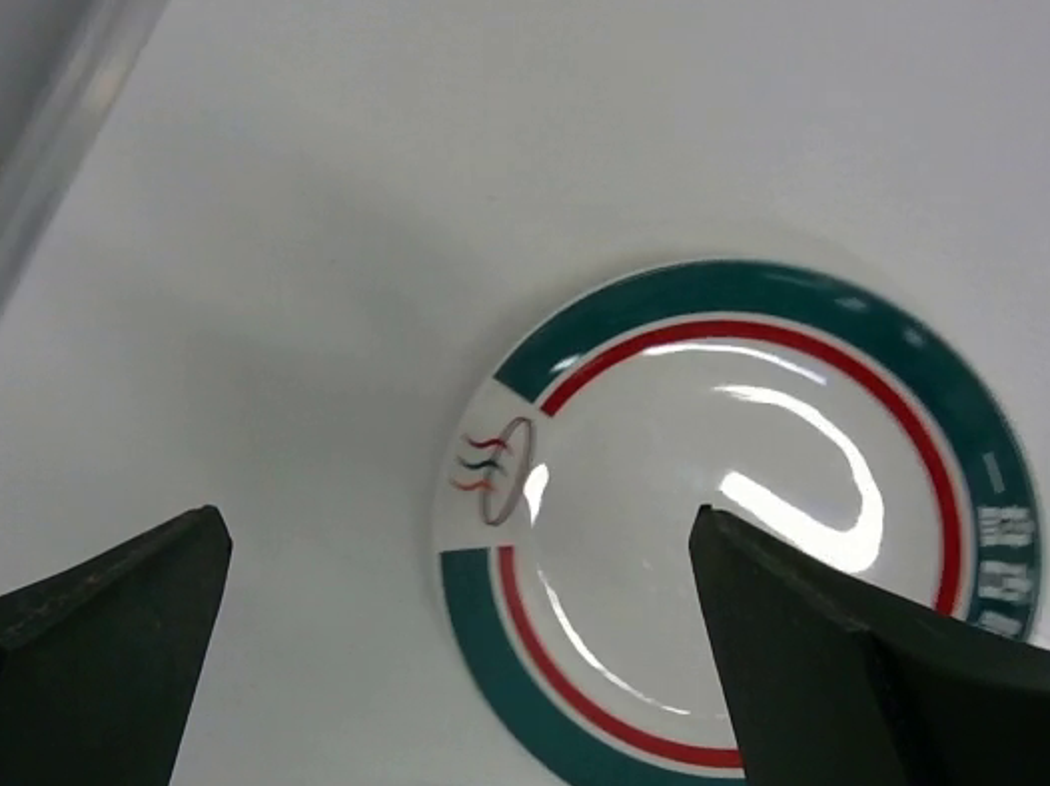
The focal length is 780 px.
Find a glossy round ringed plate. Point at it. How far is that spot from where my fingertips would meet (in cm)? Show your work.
Where the fingertips would meet: pixel (454, 525), depth ≈ 14.9 cm
Glossy round ringed plate: pixel (769, 392), depth ≈ 27.7 cm
Ahead = object depth - fingertip depth = 27.7 - 14.9 = 12.8 cm
Right of the fingertips ≈ 10.6 cm
Down from the fingertips ≈ -3.1 cm
Total distance = √(ahead² + right² + down²) = √(12.8² + 10.6² + (-3.1)²) = 16.9 cm
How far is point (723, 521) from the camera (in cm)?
13.2
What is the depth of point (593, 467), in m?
0.286
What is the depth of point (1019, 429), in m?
0.268
